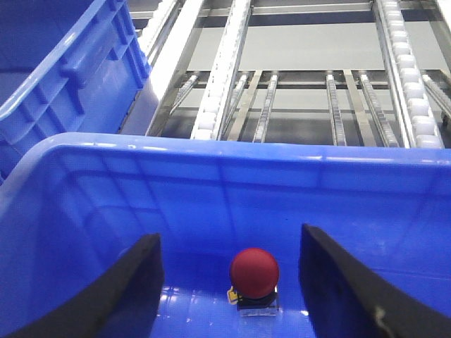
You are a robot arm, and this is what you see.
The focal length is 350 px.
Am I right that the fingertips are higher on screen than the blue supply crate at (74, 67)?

no

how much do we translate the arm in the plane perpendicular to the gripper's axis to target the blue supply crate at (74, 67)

left 16.4 cm, then up 3.4 cm

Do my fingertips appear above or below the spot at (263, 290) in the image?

above

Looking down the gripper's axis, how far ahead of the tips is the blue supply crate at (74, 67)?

28.5 cm

